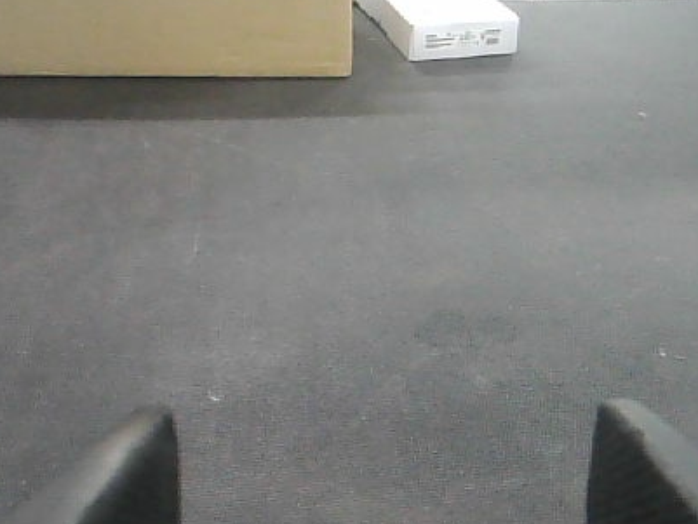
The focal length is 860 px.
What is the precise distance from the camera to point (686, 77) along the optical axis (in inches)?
38.78

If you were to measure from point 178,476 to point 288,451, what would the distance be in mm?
349

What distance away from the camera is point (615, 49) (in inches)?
42.06

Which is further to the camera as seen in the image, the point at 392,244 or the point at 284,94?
the point at 284,94

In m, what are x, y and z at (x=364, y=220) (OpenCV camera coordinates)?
(0.013, -0.033, 0.686)

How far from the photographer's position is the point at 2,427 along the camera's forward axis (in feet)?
1.587

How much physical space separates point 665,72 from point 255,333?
26.52 inches

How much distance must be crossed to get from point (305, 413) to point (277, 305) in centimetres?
11.2

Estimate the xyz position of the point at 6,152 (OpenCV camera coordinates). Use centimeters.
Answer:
(-30.8, -9.9, 79.6)

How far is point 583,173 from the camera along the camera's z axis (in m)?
0.762

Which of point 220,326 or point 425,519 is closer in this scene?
point 425,519

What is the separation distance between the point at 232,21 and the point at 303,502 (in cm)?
63.7

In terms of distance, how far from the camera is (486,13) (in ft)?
3.417

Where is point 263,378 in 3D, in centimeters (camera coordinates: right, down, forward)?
(-5.0, 6.9, 51.7)

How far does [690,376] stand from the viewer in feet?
1.689

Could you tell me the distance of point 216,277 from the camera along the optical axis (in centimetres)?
61.3

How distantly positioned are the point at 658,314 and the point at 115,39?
2.136ft

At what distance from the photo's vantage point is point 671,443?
4.13 inches

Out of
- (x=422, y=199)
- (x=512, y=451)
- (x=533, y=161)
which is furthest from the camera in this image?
(x=533, y=161)

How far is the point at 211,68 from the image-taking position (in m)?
0.961

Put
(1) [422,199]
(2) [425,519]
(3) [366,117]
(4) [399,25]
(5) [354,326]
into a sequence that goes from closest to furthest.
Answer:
(2) [425,519]
(5) [354,326]
(1) [422,199]
(3) [366,117]
(4) [399,25]

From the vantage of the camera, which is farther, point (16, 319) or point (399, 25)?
point (399, 25)

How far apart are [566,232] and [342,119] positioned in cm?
29.6
